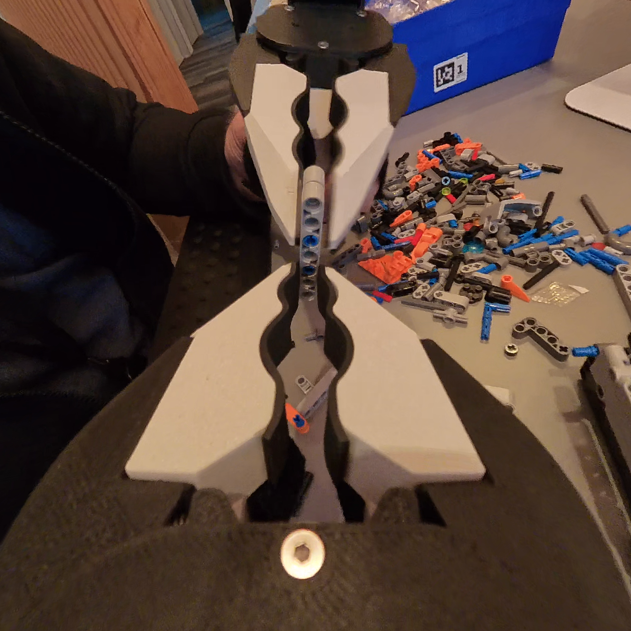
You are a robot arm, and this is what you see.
Input: Looking at this photo, would you say the point at <110, 474> is nearer to the camera than the point at <77, 31>?
Output: Yep.
Input: I'd like the distance from the camera to the point at <256, 335>.
Output: 9.4 centimeters.
Input: Could you estimate how far the point at <157, 118> is from the camera?
Output: 36.8 centimeters.
Input: The point at <286, 170> or the point at <152, 172>, farther from camera?
Output: The point at <152, 172>.
Input: Could you estimate how far the point at <60, 73> is from the camera?
Output: 31.5 centimeters.
